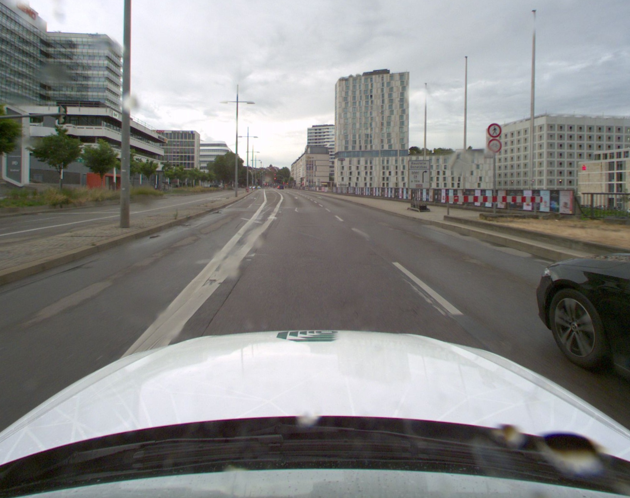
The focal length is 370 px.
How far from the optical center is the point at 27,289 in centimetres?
573

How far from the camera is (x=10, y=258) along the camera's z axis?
7.04 metres

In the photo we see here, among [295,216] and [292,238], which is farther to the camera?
[295,216]

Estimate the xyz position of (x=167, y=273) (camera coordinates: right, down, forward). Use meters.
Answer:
(-2.60, 0.41, 6.72)

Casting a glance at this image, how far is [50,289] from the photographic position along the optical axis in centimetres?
578

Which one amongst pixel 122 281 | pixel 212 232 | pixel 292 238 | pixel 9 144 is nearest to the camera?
pixel 122 281

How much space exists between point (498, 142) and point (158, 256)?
13372 mm

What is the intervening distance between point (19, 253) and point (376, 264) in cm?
724

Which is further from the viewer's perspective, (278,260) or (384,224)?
(384,224)

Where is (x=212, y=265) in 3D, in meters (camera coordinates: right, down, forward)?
(-1.97, 0.29, 7.29)

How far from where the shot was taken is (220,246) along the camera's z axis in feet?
31.4

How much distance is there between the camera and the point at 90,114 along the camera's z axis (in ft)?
240

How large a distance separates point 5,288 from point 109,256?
225 centimetres

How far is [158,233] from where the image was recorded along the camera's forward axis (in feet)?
43.2

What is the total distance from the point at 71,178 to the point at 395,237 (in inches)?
2957

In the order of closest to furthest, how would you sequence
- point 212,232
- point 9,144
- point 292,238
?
point 292,238, point 212,232, point 9,144

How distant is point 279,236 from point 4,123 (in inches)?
797

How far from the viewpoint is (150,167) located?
52.6m

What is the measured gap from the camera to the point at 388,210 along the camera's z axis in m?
21.3

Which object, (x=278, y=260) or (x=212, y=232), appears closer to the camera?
(x=278, y=260)

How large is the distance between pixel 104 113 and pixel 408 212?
77035 millimetres

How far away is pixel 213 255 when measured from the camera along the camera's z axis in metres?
8.41

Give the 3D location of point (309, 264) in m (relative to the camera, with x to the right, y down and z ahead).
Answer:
(-0.09, 0.28, 7.43)
